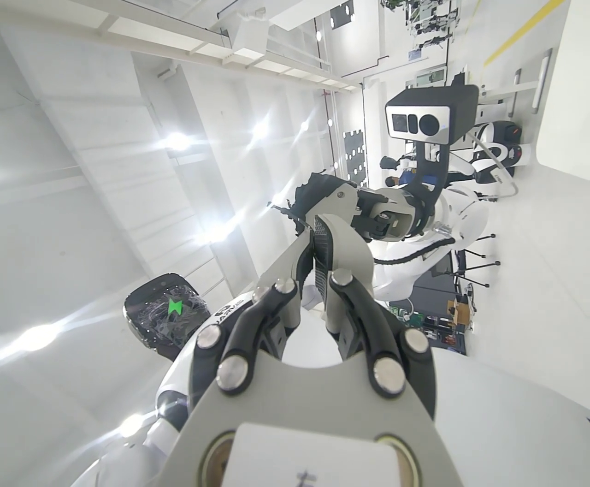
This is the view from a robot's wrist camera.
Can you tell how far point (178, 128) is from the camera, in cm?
Its depth is about 331.5 centimeters.
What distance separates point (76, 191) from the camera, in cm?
The camera is 244.0 centimeters from point (76, 191).
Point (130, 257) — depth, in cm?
Roughly 293.0 centimeters.
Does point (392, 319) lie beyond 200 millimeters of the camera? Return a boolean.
False
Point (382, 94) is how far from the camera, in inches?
It's about 244.9 inches away.
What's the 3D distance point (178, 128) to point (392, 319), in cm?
About 424.6 centimeters apart.
